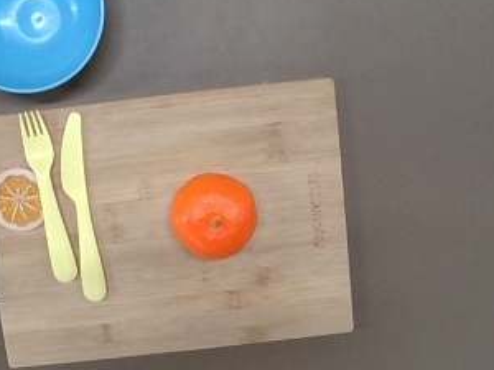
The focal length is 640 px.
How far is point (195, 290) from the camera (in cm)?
59.6
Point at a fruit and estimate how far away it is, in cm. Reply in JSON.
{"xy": [214, 208], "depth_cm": 52.9}
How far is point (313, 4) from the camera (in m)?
0.577
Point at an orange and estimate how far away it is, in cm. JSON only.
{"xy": [13, 199], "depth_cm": 58.1}
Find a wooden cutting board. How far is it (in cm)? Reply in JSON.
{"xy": [269, 137], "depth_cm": 57.7}
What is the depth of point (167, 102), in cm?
57.3
